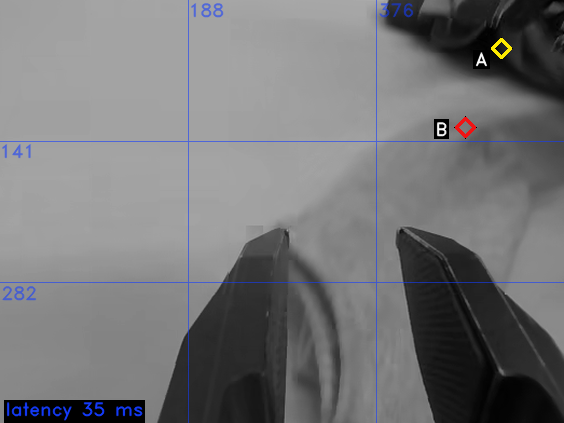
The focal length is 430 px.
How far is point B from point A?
4 inches

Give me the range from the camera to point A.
12 inches

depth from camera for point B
10 inches

